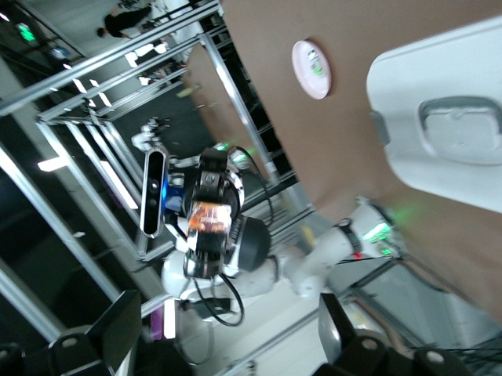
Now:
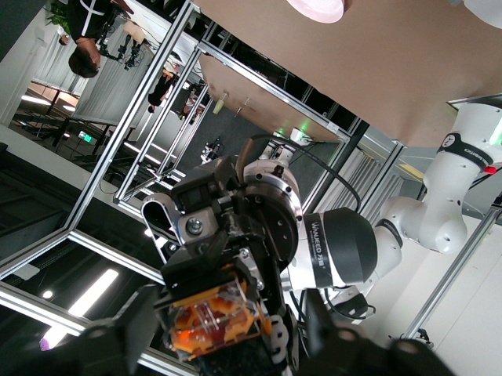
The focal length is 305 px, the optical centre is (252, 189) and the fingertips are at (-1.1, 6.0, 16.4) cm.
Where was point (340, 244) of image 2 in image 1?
[249, 241]
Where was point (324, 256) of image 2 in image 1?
[235, 242]
